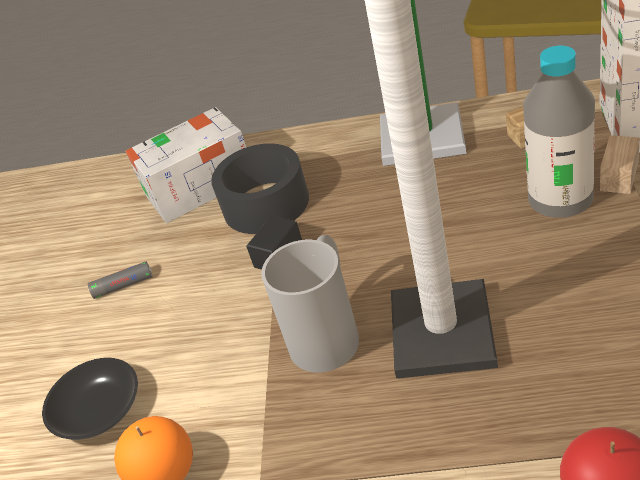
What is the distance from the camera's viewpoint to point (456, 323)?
0.713 meters

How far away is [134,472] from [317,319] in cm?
18.8

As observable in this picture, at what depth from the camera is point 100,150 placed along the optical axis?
100.81 inches

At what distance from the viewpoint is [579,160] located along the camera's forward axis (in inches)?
29.95

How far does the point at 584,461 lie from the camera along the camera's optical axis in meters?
0.546

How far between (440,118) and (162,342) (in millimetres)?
408

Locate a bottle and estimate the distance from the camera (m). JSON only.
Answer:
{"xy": [559, 137], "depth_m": 0.741}

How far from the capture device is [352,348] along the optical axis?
725 mm

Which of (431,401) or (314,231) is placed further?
(314,231)

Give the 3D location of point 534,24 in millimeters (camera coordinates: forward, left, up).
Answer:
(1681, -442, 444)

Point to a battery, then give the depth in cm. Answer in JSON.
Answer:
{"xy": [120, 280], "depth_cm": 85.5}

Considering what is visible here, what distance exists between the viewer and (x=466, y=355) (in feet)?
2.247

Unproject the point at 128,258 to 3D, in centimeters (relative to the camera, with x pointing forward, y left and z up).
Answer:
(90.3, 21.2, -2.0)

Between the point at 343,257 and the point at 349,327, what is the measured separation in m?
0.130

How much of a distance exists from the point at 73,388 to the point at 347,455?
0.276 meters

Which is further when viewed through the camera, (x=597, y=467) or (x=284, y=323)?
(x=284, y=323)

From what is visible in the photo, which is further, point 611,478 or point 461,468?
point 461,468

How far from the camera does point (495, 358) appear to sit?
2.224ft

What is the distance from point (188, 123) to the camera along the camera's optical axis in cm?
95.5
